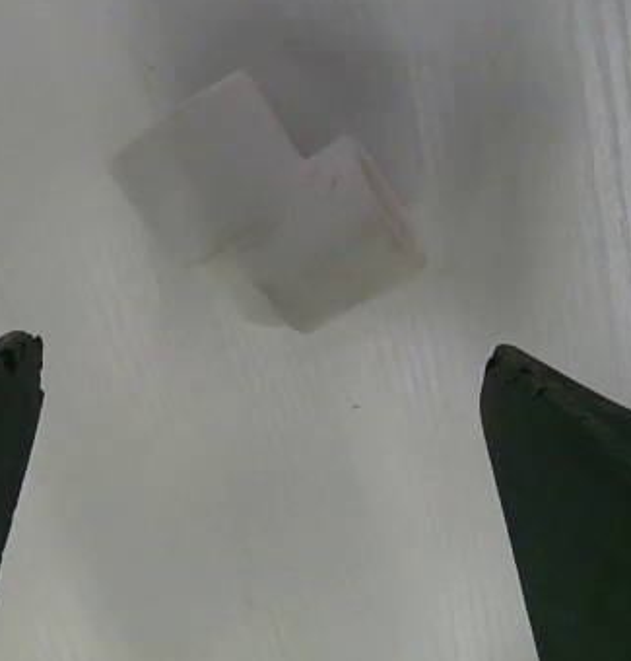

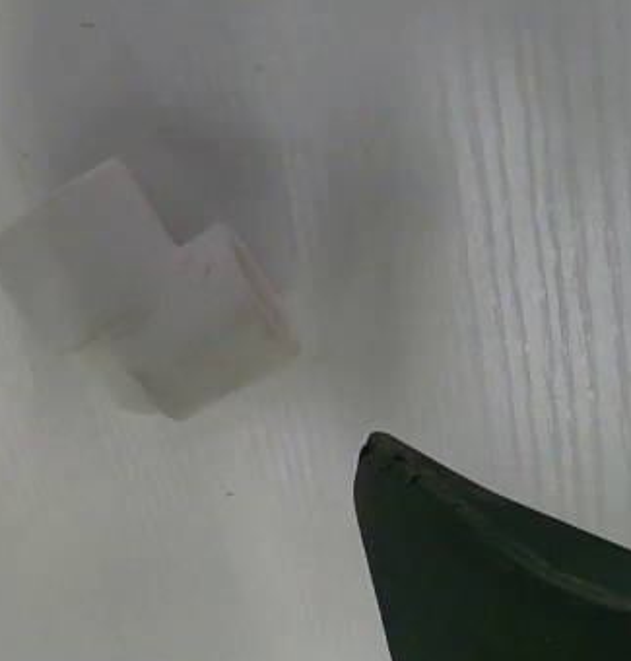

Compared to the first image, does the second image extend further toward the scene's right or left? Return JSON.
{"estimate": "right"}
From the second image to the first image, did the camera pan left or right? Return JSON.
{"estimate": "left"}
